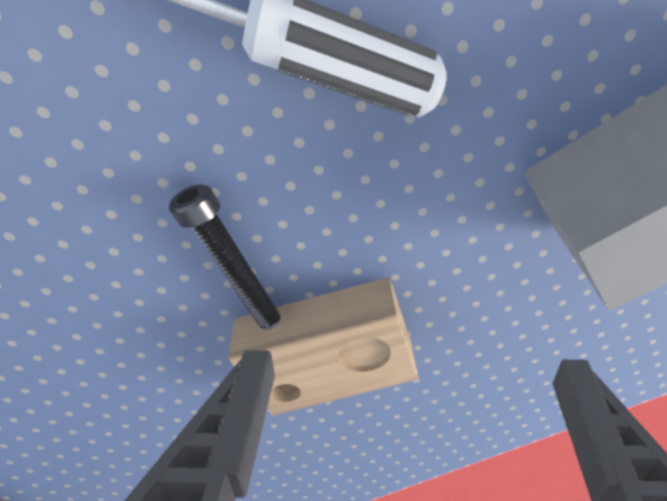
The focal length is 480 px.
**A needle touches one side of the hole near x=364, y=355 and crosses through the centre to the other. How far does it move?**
22 mm

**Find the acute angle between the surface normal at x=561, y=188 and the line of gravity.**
90°

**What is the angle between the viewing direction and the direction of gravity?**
38°

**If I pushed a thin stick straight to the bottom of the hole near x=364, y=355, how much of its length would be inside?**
3 mm

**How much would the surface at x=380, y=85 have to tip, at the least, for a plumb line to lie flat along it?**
81°

